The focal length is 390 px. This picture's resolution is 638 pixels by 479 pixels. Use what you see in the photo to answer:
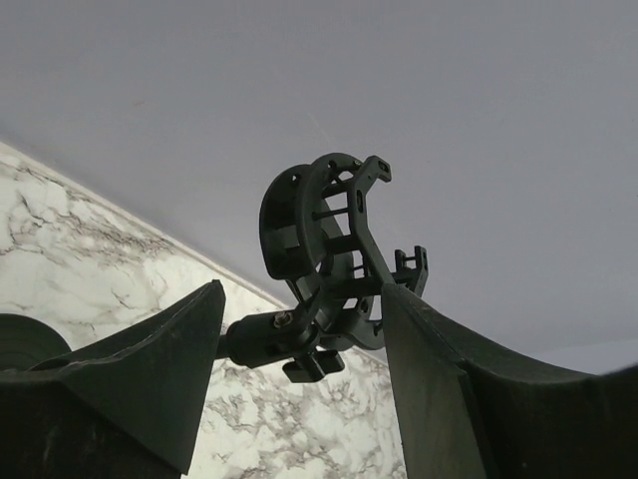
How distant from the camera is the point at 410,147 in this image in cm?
35.3

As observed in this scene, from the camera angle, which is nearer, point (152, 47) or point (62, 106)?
point (152, 47)

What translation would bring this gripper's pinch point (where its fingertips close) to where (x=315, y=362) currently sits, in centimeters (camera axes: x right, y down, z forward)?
(0.4, 3.2, 1.9)

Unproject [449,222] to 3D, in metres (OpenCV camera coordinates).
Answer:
(0.149, -0.026, 0.458)

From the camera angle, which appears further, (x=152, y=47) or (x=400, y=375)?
(x=152, y=47)

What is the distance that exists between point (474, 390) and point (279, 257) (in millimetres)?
123

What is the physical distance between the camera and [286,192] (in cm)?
18.3

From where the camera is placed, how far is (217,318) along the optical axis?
0.141 m

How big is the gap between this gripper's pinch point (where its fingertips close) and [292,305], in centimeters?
52.5

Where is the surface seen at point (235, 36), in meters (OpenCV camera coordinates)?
(-0.058, -0.140, 0.261)

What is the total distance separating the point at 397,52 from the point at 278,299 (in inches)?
17.63

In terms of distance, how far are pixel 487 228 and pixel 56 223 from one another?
45.6 cm

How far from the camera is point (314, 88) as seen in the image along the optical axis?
29.8 cm

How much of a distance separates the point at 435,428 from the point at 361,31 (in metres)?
0.251

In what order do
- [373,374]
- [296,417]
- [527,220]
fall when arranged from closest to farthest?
[527,220], [296,417], [373,374]

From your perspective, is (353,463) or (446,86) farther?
(353,463)

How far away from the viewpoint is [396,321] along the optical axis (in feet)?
0.405

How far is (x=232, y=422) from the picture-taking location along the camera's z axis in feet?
1.568

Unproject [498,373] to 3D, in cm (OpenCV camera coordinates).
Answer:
(2.9, 2.1, 6.3)

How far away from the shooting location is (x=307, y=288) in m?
0.175

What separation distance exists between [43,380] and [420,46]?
0.286 m

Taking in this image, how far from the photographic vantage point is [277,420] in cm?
55.6

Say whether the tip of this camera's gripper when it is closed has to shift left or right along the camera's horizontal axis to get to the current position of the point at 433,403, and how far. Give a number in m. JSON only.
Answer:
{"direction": "right", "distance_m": 0.031}

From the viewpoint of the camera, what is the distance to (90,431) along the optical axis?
6.2cm

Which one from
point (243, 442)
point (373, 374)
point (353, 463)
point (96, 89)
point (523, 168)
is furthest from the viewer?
point (373, 374)

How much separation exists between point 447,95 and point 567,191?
201 mm

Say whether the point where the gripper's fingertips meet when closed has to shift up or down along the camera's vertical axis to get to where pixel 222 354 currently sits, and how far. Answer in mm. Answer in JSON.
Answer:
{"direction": "down", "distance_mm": 31}
